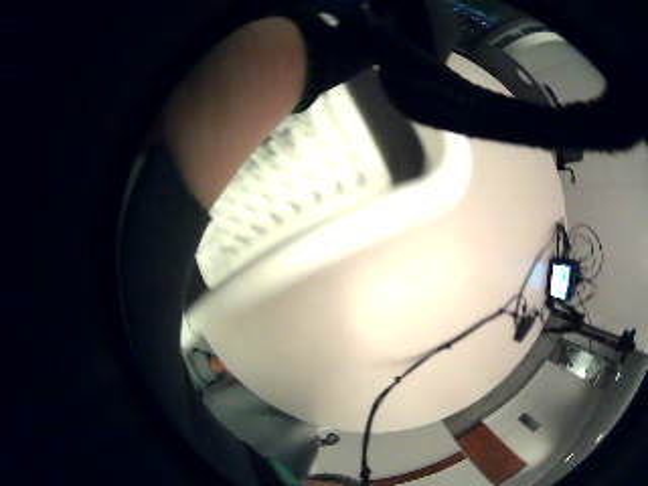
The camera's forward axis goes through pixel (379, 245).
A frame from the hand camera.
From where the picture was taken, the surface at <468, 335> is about 29.0 centimetres away.
